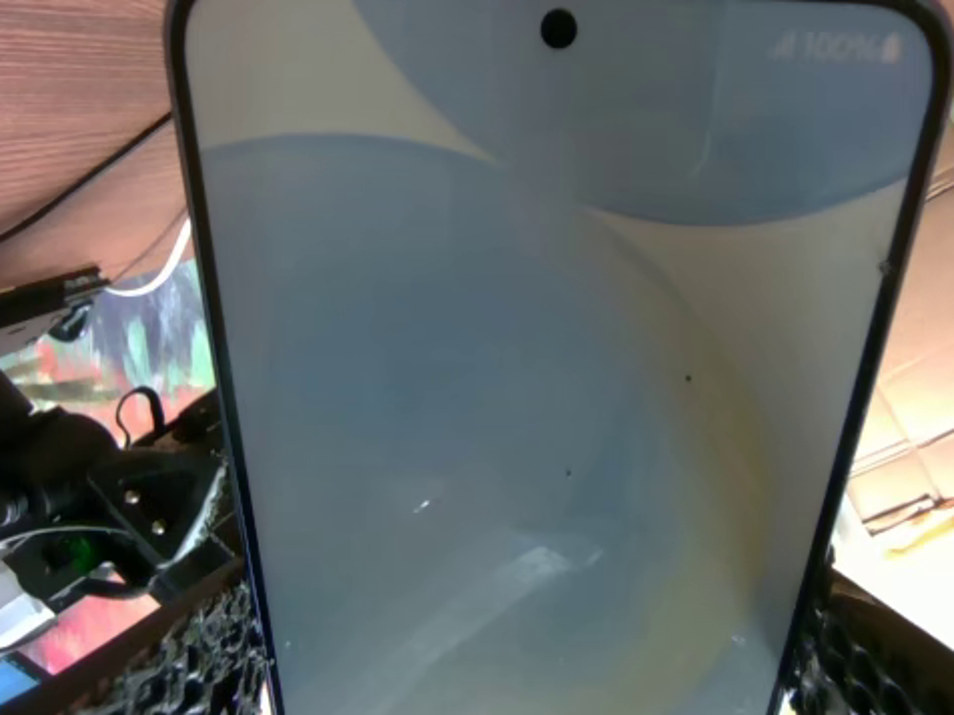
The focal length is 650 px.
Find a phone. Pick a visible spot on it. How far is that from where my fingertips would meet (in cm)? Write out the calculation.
Where the fingertips would meet: pixel (534, 591), depth ≈ 9.5 cm
Phone: pixel (554, 209), depth ≈ 6.9 cm
Forward = object depth - fingertip depth = 6.9 - 9.5 = -2.6 cm
Right of the fingertips ≈ 0.2 cm
Down from the fingertips ≈ -5.0 cm
Distance = √(forward² + right² + down²) = √((-2.6)² + 0.2² + (-5.0)²) = 5.6 cm
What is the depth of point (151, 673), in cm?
6.3
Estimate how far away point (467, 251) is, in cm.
7.0
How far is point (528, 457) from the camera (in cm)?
7.9
